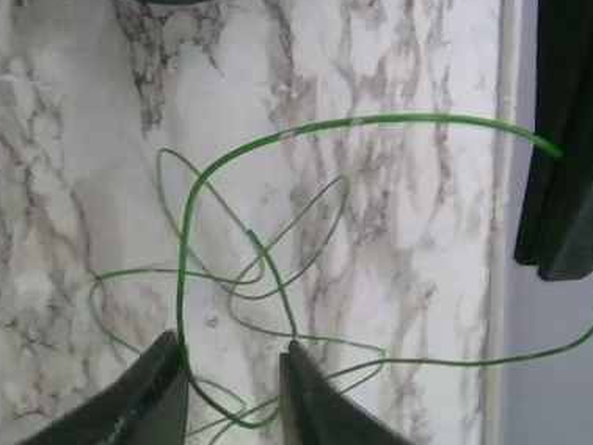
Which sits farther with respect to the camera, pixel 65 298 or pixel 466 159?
pixel 466 159

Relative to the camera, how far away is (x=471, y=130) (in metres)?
0.501

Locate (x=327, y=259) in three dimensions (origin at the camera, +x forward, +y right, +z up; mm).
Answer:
(388, 19, -23)

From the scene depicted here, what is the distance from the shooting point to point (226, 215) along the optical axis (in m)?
0.333

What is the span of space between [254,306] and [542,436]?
13.21 inches

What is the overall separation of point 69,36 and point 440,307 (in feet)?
1.083

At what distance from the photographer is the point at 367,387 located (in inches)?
16.58

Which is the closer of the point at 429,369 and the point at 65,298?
the point at 65,298

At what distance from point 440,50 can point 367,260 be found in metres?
0.169

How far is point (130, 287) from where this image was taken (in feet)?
0.962

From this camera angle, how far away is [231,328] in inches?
13.23

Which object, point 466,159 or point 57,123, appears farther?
point 466,159

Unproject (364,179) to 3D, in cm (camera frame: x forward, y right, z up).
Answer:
(41.2, 4.4, 2.8)

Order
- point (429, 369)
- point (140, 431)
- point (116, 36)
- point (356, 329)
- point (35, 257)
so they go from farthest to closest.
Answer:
point (429, 369) → point (356, 329) → point (116, 36) → point (35, 257) → point (140, 431)

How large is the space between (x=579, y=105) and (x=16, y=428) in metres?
0.246

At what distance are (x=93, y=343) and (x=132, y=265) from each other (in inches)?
1.64

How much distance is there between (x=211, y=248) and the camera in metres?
0.326

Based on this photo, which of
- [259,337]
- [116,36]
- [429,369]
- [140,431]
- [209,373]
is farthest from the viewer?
[429,369]

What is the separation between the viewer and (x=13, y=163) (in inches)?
9.99

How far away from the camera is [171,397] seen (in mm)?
124

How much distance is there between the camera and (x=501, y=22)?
1.739 feet

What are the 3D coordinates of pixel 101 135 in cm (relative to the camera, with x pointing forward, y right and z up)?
(28.1, -9.0, 4.0)

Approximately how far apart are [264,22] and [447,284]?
249 millimetres
